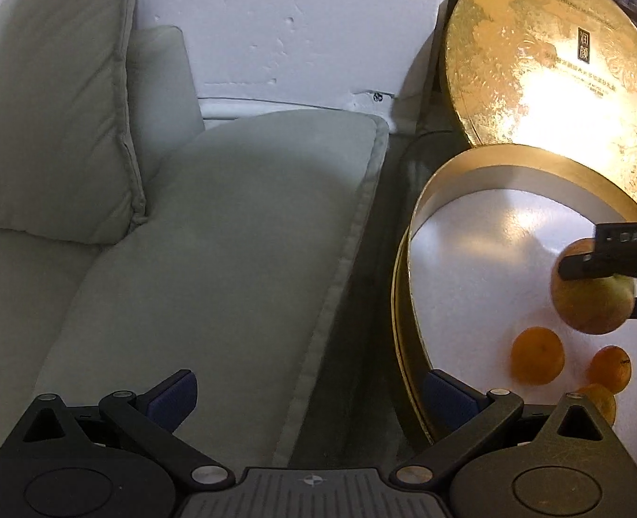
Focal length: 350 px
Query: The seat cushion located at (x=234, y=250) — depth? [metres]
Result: It's roughly 0.306 metres from the lens.
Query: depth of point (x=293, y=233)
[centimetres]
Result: Estimated at 31.4 centimetres.
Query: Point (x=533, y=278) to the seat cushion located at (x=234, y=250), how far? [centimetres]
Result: That's roughly 28.2 centimetres.
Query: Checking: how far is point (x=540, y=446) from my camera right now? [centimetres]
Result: It's roughly 5.8 centimetres from the lens.
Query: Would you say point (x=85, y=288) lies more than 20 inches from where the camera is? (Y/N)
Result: N
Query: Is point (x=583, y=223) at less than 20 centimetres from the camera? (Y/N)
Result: N
